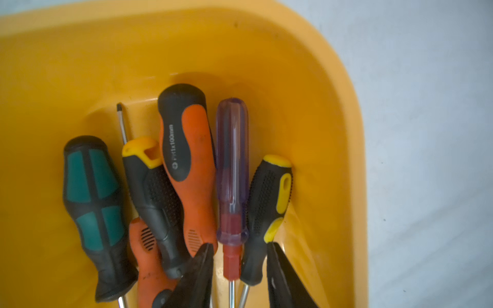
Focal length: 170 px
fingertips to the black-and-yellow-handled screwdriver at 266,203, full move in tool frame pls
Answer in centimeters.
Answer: 1.4 cm to the right, 2.0 cm up, 1.5 cm forward
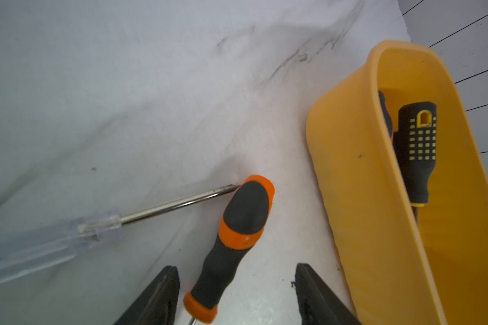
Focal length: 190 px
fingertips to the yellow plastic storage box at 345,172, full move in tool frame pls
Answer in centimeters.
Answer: 8.1 cm to the right, 2.5 cm up, 5.3 cm forward
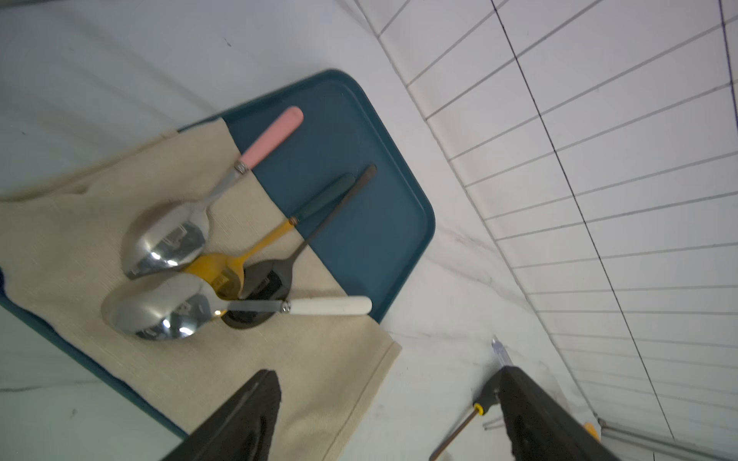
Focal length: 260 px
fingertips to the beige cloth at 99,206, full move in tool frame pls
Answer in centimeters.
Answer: 17.4 cm to the left, 2.8 cm up, 8.8 cm forward
